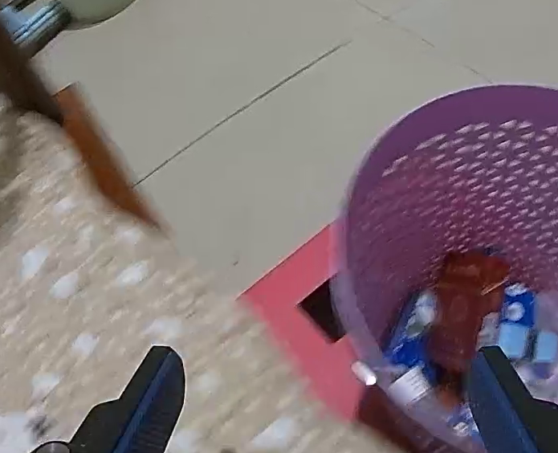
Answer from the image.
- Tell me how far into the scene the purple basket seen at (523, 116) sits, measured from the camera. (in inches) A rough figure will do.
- roughly 11 inches
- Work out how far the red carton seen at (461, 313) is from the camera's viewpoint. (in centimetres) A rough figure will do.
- roughly 36 centimetres
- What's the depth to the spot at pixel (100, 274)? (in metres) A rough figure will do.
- roughly 0.22 metres
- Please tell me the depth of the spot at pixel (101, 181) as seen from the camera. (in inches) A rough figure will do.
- roughly 11 inches
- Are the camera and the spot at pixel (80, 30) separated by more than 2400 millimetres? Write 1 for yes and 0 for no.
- 0
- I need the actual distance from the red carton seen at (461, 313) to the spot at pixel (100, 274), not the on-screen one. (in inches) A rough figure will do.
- roughly 10 inches
